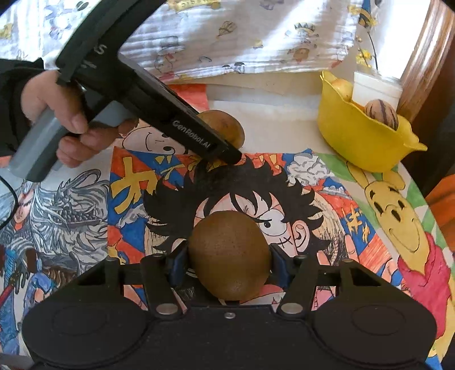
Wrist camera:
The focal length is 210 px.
The brown kiwi is approximately 48 millimetres in width.
Given the bowl and the brown kiwi, the farther one from the lens is the bowl.
